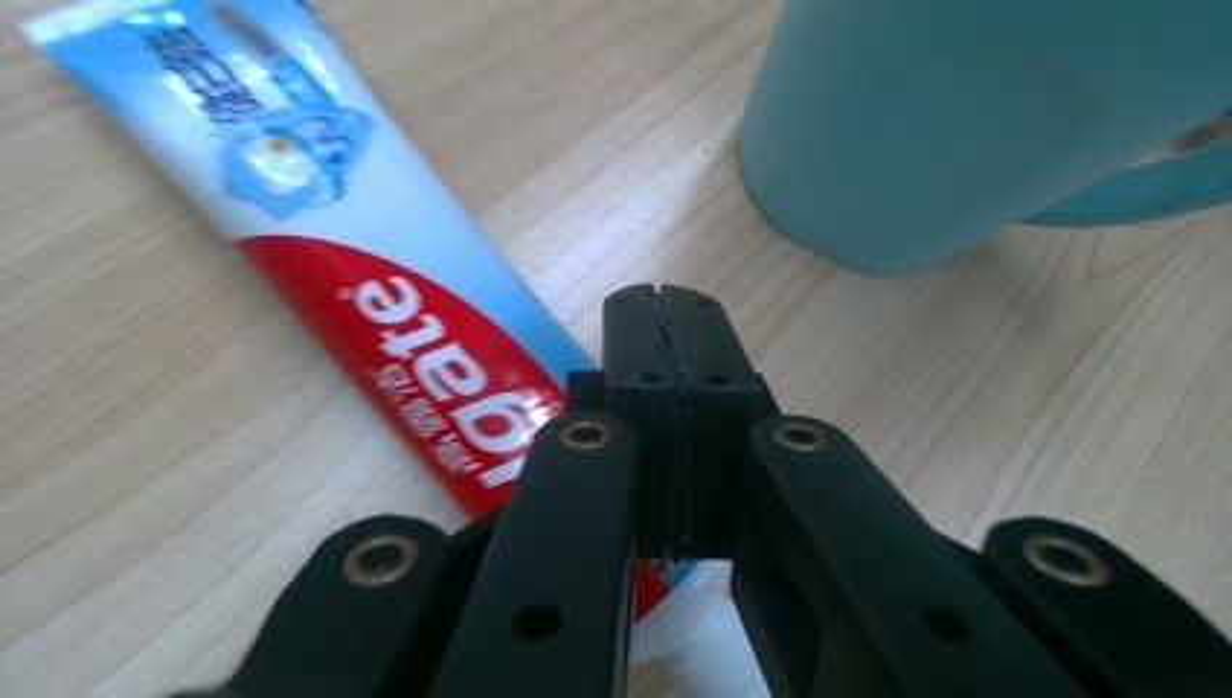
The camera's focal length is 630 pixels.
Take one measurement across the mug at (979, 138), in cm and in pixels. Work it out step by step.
Physical size ≈ 9.1 cm
Edges: (739, 138), (1178, 138)
Size in pixels = 1178 − 739 = 439 px
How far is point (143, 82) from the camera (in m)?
0.14
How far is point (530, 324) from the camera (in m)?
0.12
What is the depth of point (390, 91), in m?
0.17
